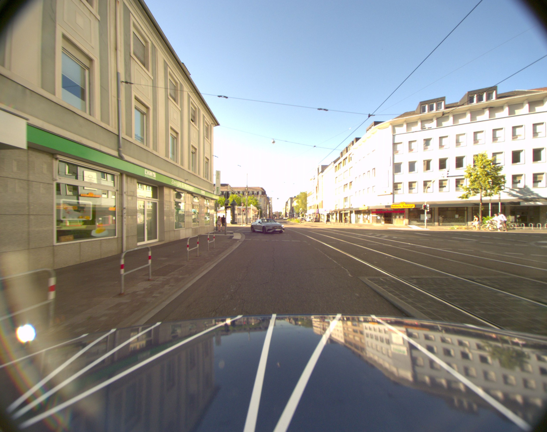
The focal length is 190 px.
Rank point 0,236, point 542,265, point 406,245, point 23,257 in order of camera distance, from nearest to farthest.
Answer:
point 0,236
point 23,257
point 542,265
point 406,245

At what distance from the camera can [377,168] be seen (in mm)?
31689

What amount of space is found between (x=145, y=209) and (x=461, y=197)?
111ft

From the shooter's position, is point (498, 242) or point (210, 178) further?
point (210, 178)

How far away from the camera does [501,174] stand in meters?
24.8

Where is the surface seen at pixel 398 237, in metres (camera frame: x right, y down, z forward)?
(8.94, 1.41, 13.91)

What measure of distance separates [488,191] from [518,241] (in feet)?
60.8

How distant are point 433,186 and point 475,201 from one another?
5098mm

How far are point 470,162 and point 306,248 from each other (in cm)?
3129

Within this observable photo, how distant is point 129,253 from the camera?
8228mm

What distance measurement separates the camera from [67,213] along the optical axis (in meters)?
6.31

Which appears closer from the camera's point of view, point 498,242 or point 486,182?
point 498,242

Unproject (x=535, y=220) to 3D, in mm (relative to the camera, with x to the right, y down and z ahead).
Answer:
(33732, 246, 24876)

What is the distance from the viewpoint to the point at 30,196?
16.2ft

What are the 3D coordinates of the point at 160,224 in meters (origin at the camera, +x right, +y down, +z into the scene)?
(-6.35, 0.33, 10.72)

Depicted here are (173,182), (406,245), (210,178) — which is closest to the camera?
(406,245)

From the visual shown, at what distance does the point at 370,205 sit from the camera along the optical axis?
112 ft

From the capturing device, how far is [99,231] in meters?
6.87

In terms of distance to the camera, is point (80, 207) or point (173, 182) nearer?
point (80, 207)

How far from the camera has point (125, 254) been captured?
802 centimetres

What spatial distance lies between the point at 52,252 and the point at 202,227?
11109 mm

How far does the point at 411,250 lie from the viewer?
8.74 m

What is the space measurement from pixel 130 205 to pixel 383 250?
1135 cm
